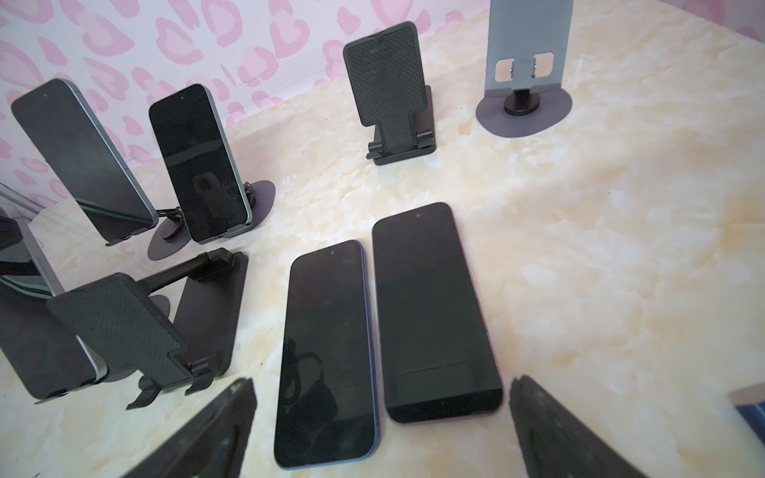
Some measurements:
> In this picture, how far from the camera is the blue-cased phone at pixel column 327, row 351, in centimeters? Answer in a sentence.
The range from the camera to the blue-cased phone at pixel column 327, row 351 is 19.4 cm.
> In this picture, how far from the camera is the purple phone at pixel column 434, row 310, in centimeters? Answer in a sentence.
The range from the camera to the purple phone at pixel column 434, row 310 is 18.5 cm.
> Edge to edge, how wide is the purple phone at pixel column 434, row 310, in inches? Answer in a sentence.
Width-wise, the purple phone at pixel column 434, row 310 comes in at 2.8 in.
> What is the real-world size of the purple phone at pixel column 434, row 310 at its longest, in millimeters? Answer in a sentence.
Measured end to end, the purple phone at pixel column 434, row 310 is approximately 146 mm.
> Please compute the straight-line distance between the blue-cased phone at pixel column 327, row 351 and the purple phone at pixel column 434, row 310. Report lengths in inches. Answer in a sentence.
The purple phone at pixel column 434, row 310 lies at a distance from the blue-cased phone at pixel column 327, row 351 of about 3.2 in.
